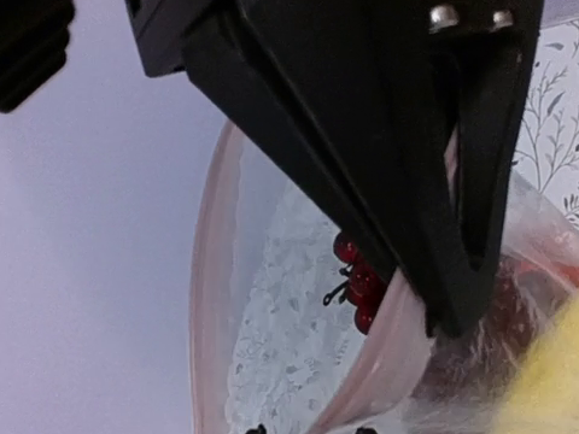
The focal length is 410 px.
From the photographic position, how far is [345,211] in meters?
0.073

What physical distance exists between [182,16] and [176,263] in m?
0.608

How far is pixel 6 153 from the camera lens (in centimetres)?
50.2

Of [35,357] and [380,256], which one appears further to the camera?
[35,357]

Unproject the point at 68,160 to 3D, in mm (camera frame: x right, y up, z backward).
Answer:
(-332, 87, -555)

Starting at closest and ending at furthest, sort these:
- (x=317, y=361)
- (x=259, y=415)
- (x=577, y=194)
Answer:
1. (x=577, y=194)
2. (x=317, y=361)
3. (x=259, y=415)

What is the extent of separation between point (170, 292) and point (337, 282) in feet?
0.905

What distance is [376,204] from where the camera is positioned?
67 mm

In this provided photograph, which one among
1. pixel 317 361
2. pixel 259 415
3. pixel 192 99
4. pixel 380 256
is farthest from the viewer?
pixel 192 99

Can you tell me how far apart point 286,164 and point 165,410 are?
0.657m

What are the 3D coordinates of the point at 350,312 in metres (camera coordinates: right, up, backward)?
(0.074, -0.116, -0.487)

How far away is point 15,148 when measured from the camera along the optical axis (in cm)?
50.9

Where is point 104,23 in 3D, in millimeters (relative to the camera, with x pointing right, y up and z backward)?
(-311, 325, -593)

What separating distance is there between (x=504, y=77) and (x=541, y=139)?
35.6 cm

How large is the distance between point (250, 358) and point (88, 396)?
26.5 centimetres

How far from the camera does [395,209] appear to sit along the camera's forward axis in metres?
0.065

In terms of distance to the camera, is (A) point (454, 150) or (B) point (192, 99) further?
(B) point (192, 99)

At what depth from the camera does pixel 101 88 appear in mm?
590

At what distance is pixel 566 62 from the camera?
0.359 meters

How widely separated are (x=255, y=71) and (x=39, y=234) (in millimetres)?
587

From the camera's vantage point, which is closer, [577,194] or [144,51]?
[144,51]

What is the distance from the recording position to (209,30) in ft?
0.210

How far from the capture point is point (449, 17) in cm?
5.6
